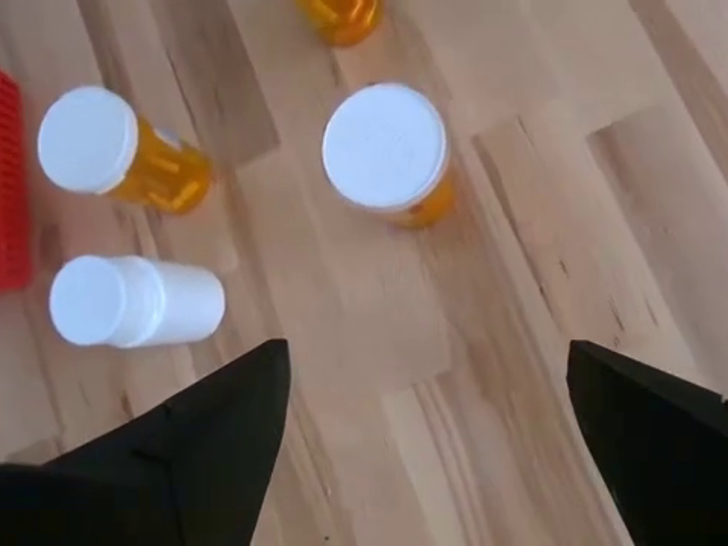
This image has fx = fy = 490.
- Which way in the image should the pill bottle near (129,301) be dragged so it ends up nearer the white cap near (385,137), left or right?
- right
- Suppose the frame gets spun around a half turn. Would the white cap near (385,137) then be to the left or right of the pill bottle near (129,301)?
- left
